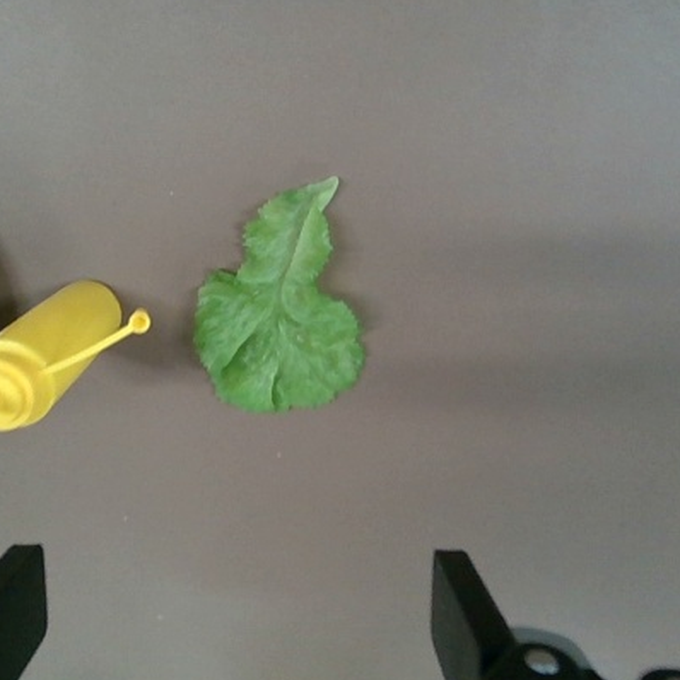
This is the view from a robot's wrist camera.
(1) If a sheet were pulled sideways across the picture so it covered the green lettuce leaf before the yellow squeeze bottle seen at (16, 376), which side would it come from, right or left?
Solution: right
(2) Is the yellow squeeze bottle seen at (16, 376) in the direction the gripper goes when it moves left in the camera image?
Solution: yes
